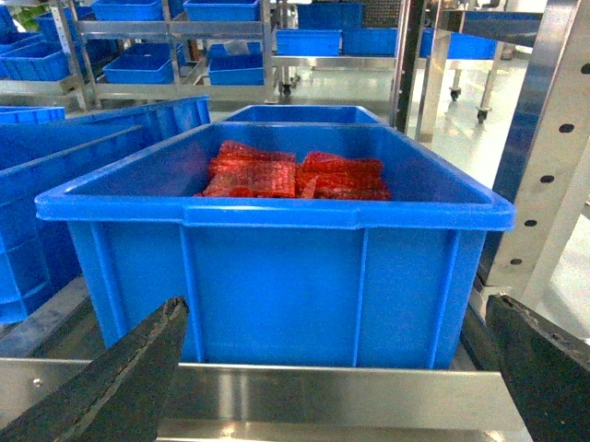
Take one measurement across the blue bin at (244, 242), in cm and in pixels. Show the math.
True size ~ 31.9 cm
Edges: (73, 238), (481, 248)
Size in pixels = sqrt((481 - 73)**2 + (248 - 238)**2) = 408 px
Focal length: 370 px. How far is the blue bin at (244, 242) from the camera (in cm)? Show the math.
Depth = focal length * true size / size in pixels = 370 * 31.9 / 408 = 28.9 cm
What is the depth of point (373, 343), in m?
0.321
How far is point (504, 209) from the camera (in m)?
0.265
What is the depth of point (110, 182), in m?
0.348
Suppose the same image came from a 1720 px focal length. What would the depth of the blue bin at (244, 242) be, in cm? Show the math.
Depth = focal length * true size / size in pixels = 1720 * 31.9 / 408 = 134.5 cm
